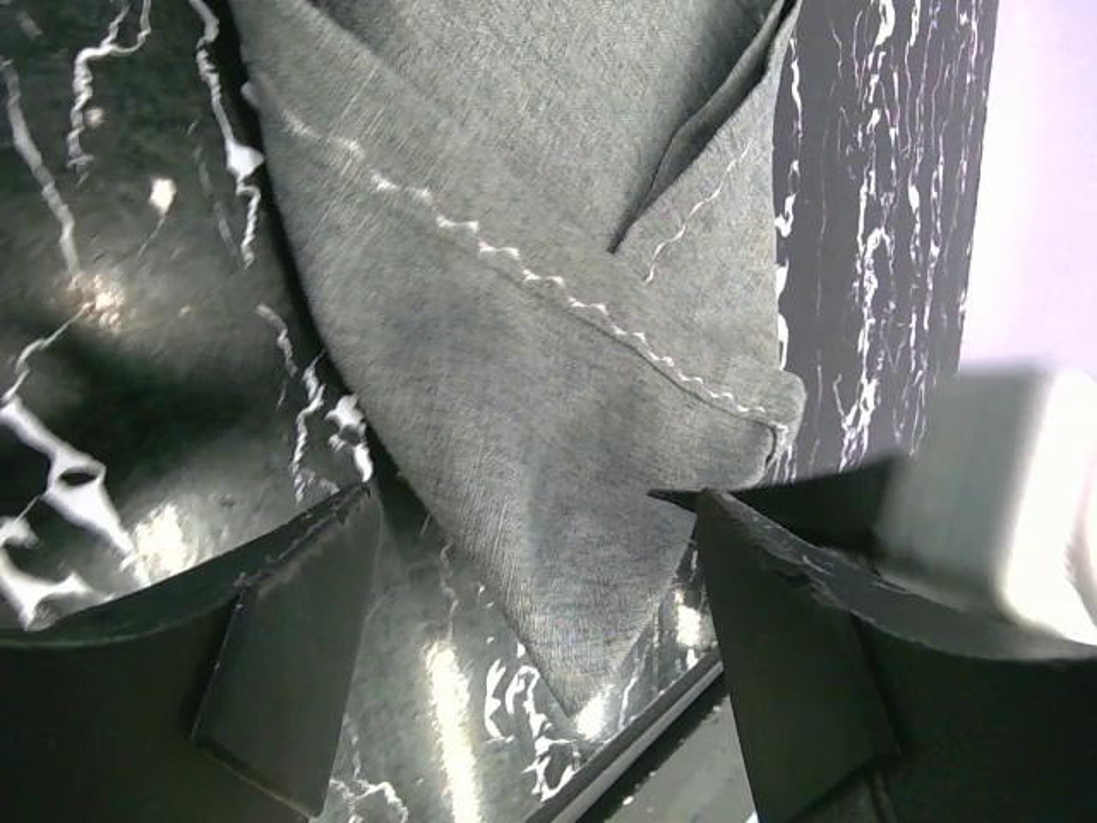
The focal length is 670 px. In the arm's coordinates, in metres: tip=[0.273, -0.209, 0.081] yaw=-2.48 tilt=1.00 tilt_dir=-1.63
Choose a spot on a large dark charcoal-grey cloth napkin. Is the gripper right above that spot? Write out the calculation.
Large dark charcoal-grey cloth napkin: at (523, 187)
Spot straight below the gripper: (402, 461)
Gap right in the image: about 0.049 m
Gap up in the image: about 0.080 m
Image right, in the arm's axes = (cos(yaw), sin(yaw)) = (cos(-2.48), sin(-2.48)) = (-0.789, -0.614)
Image up, in the arm's axes = (-sin(yaw), cos(yaw)) = (0.614, -0.789)
Move = gap right * image right + gap up * image up = 0.049 * (-0.789, -0.614) + 0.080 * (0.614, -0.789) = (0.010, -0.093) m
New position = tip + move = (0.273, -0.209) + (0.010, -0.093) = (0.283, -0.302) m
Length of the move = sqrt(0.010^2 + (-0.093)^2) = 0.094 m
Lined up (within 0.02 m)? 0.094 >= 0.02, so no
